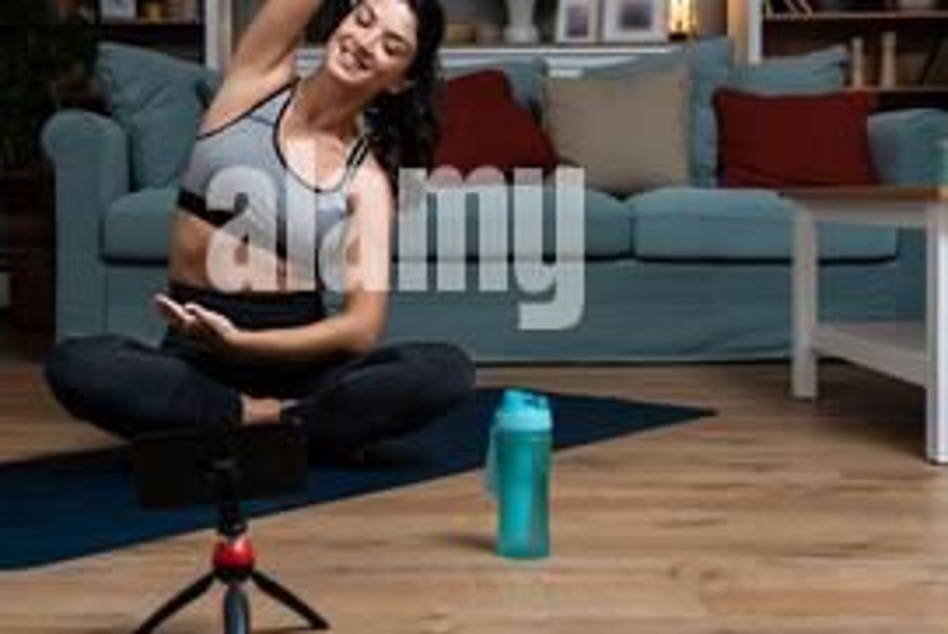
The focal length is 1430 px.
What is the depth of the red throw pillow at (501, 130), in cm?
401.6
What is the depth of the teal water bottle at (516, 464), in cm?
172.9
